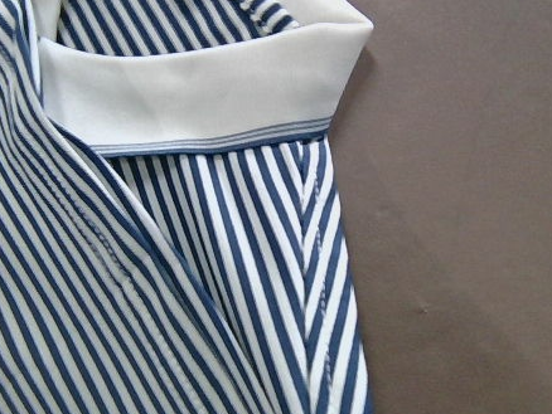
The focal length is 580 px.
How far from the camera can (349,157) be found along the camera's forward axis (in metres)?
0.209

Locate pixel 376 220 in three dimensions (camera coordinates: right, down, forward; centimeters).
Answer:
(3.5, 0.5, 20.3)

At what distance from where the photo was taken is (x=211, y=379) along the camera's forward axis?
186 mm

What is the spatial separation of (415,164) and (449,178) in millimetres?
13

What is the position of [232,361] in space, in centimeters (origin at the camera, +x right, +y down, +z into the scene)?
(-1.4, 5.0, 18.5)

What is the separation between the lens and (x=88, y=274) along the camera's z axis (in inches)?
7.94

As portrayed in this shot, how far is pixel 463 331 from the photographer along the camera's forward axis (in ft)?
0.622

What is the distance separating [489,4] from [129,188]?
0.477 feet

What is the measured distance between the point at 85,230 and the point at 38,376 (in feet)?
0.170

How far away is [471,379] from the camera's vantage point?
0.186m

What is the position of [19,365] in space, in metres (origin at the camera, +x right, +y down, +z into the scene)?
(-0.088, 0.054, 0.197)

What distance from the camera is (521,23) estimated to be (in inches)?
8.23

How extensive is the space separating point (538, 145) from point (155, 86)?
13.7cm

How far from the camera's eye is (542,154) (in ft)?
0.649

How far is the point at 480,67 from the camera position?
20.8 centimetres

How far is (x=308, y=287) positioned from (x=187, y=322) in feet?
0.138

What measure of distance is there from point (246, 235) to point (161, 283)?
33 millimetres

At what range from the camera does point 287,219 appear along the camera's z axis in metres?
0.194
